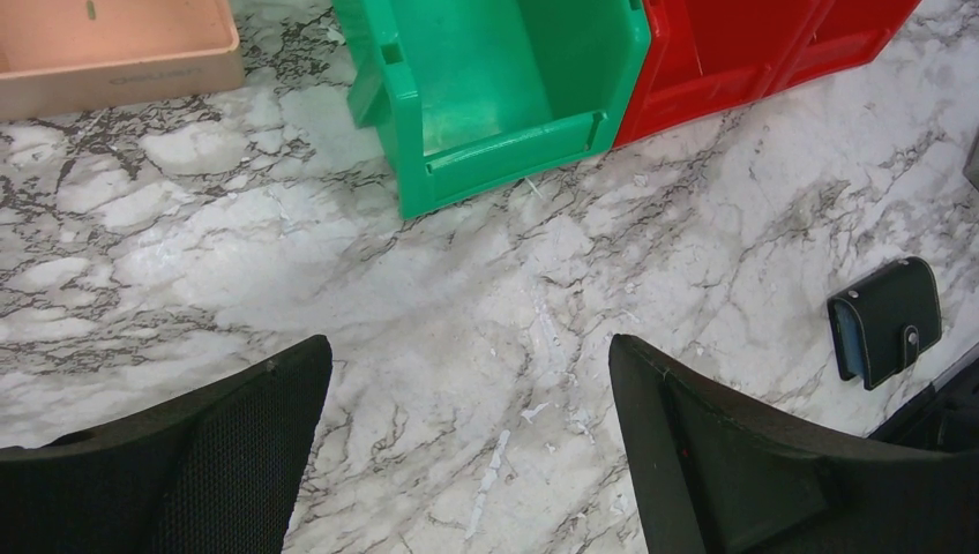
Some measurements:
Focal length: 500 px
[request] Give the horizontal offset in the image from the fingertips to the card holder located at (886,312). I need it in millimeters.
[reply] 316 mm to the right, approximately.
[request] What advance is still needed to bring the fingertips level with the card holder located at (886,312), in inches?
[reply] 5.8 in along the approach axis.
